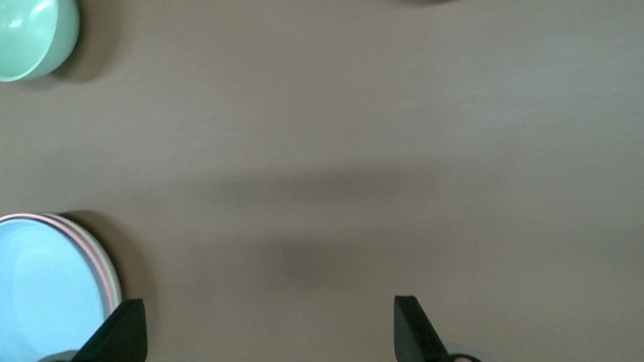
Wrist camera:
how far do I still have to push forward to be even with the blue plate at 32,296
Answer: 28.2 centimeters
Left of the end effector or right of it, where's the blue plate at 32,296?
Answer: left
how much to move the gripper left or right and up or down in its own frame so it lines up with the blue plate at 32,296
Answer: 27.7 centimeters left; 13.2 centimeters down
